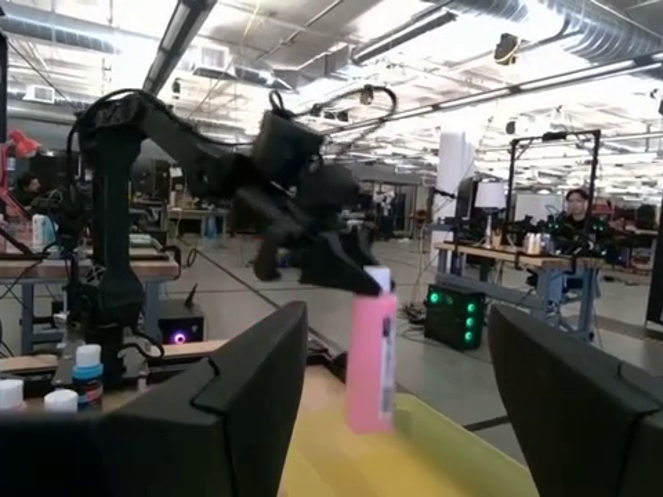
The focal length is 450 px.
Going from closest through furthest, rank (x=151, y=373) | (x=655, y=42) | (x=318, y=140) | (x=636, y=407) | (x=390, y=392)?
1. (x=636, y=407)
2. (x=390, y=392)
3. (x=318, y=140)
4. (x=151, y=373)
5. (x=655, y=42)

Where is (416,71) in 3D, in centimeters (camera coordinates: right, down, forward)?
(101.9, -211.2, 525.0)

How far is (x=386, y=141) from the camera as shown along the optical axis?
5.769 meters

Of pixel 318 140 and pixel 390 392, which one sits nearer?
pixel 390 392

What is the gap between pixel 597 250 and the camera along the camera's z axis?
3406 mm

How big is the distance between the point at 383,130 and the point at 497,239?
2.679 metres

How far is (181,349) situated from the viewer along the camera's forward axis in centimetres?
85.5

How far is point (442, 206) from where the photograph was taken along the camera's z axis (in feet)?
15.279

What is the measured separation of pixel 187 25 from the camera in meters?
3.481

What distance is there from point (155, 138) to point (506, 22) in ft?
12.320

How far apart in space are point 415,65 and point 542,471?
18.369 ft

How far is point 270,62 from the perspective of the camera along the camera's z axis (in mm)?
5668

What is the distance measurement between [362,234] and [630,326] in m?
5.177

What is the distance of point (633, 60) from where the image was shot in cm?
384.1

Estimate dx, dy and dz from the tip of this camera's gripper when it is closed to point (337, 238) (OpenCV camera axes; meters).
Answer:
(-0.011, -0.028, 0.351)

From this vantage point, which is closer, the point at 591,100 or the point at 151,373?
the point at 151,373

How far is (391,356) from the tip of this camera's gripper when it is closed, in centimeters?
35.0

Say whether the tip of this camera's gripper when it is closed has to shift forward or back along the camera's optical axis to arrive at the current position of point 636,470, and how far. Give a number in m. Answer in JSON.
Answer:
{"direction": "back", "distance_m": 0.052}

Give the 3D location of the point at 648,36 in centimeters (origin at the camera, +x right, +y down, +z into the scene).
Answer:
(277.0, -185.2, 368.5)

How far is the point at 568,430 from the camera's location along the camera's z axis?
0.071 metres

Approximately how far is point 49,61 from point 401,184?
13.833 ft

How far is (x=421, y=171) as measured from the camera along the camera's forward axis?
5.791m

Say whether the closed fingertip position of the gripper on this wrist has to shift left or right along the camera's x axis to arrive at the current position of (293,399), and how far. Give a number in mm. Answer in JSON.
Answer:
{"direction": "left", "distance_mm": 26}

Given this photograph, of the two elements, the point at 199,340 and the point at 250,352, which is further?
the point at 199,340

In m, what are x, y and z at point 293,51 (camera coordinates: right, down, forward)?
(-0.436, -2.322, 5.297)

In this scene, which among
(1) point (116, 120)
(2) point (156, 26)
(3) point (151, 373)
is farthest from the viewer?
(2) point (156, 26)

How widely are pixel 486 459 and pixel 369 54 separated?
4.885 meters
